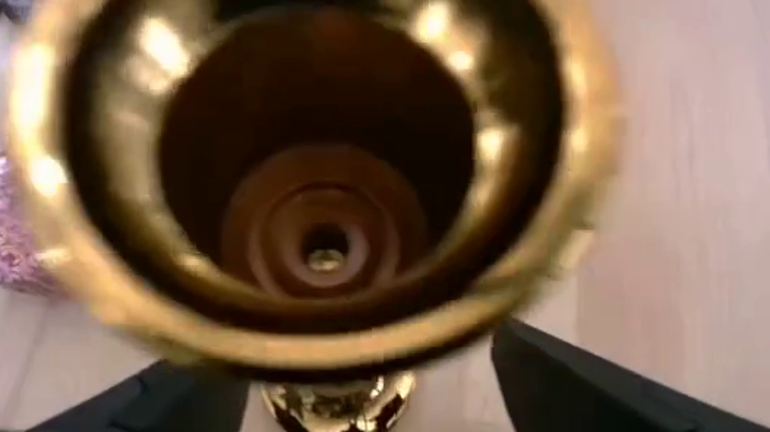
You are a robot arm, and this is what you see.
**How far does the shiny gold candlestick cup sit to either side of the jaws (mm)? No need to be exact.**
15 millimeters left

**How far forward along the gripper's axis does the shiny gold candlestick cup sit relative to the gripper's fingertips (mm)? No need to be exact.**
approximately 7 millimeters

